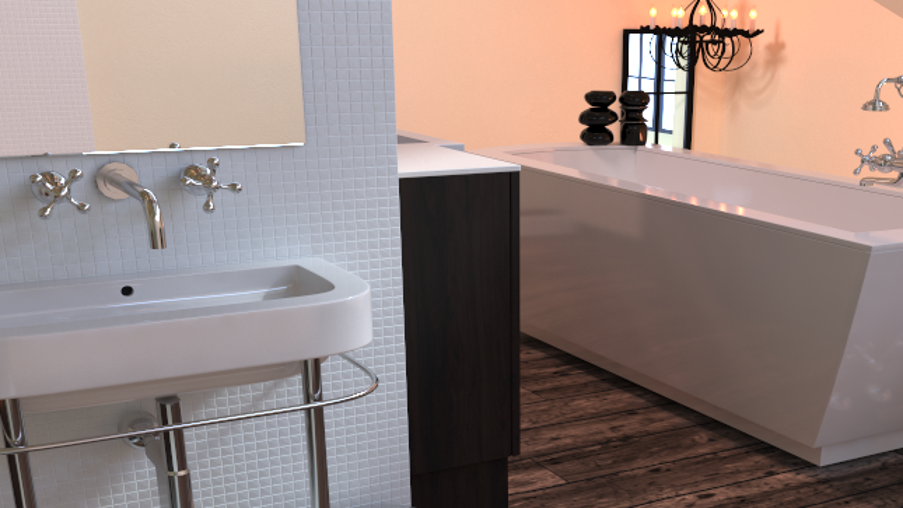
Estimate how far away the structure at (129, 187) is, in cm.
182.2
